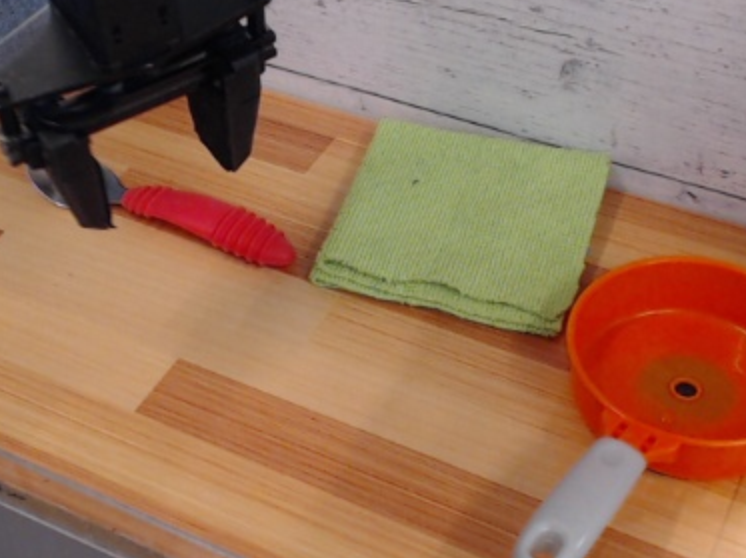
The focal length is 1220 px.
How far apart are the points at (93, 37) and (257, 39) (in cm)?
6.6
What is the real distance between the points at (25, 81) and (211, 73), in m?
0.066
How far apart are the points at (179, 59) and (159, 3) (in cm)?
4.0
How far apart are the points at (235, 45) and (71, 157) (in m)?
0.067
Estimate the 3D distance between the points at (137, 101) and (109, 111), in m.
0.010
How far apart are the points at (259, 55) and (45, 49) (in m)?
0.075
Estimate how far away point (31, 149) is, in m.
0.395
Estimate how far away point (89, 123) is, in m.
0.401
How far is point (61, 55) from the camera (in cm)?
38.7
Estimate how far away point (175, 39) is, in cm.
38.8
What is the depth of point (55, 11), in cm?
39.9
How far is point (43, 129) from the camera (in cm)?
38.8
